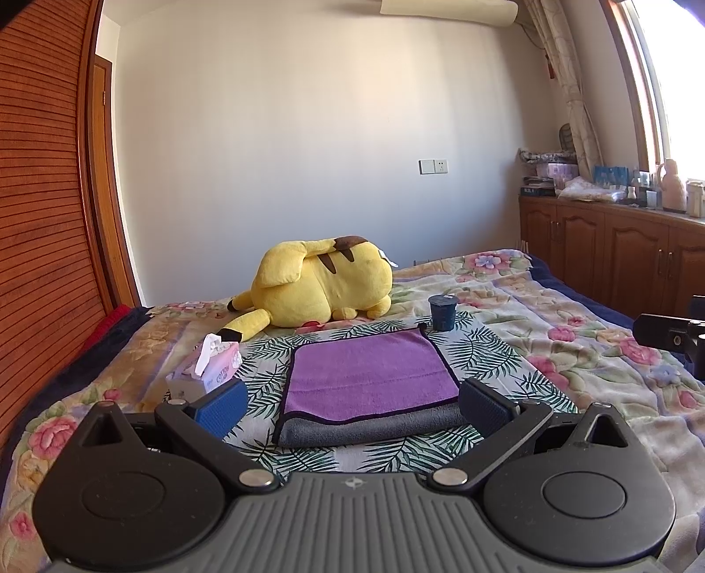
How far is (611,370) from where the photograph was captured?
465 millimetres

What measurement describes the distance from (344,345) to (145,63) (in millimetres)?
2145

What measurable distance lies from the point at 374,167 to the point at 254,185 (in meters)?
0.670

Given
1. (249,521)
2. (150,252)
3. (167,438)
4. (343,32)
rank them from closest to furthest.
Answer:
(249,521)
(167,438)
(343,32)
(150,252)

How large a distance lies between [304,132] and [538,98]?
154.1 cm

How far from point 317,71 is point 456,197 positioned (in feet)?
3.585

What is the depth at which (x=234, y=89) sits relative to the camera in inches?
57.29

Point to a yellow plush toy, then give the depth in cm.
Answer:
(322, 282), 84.0 cm

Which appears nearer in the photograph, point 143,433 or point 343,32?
point 143,433

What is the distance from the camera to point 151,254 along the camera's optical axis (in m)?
1.707

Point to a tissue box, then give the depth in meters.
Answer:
(209, 368), 0.520 meters

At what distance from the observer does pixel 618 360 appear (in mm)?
484

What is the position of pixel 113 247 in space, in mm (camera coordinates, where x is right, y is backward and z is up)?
(-1401, -1485, 337)

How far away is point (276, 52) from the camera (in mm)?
1405

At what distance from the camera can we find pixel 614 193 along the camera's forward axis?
109.8 cm

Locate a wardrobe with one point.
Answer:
(44, 221)

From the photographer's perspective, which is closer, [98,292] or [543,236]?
[98,292]

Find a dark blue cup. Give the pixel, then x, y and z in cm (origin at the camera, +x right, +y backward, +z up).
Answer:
[443,312], at (18.1, -67.2, -1.4)

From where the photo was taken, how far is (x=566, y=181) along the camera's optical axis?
4.765 feet

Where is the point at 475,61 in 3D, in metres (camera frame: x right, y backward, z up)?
(0.729, -1.507, 1.503)

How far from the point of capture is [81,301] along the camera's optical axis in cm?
69.3

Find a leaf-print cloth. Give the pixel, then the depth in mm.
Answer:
[480,353], 583 mm

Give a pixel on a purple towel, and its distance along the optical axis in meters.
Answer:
[368, 375], 0.551 meters
